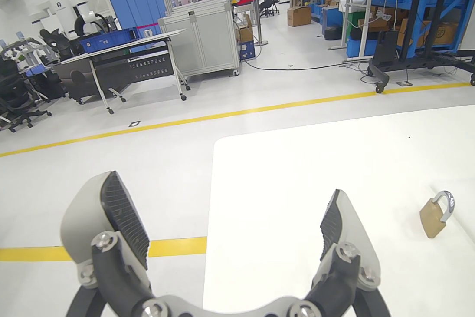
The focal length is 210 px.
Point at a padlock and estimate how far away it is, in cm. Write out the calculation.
Location: (432, 217)
Edges: (425, 203), (446, 220)
Apparent span = sqrt((446 - 425)^2 + (220 - 203)^2) = 27 px
Real span ≈ 3.3 cm
Depth = focal length * real span / apparent span = 210 * 3.3 / 27 = 25.7 cm
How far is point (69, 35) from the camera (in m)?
3.012
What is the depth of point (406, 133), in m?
0.423
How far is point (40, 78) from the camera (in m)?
4.057
